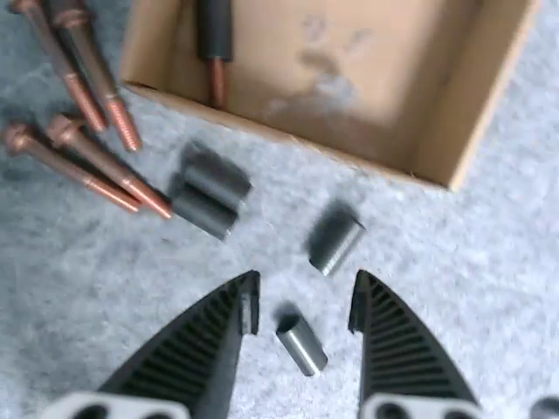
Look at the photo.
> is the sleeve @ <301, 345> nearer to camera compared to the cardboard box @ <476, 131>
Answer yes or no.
no
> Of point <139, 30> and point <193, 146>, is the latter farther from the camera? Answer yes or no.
yes
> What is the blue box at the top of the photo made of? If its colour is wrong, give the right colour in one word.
Brown
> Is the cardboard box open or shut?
Open at the top
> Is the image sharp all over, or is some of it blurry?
Some of it is blurry, and the picture looks slightly soft overall.
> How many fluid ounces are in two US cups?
Two US cups hold 16 US fluid ounces.
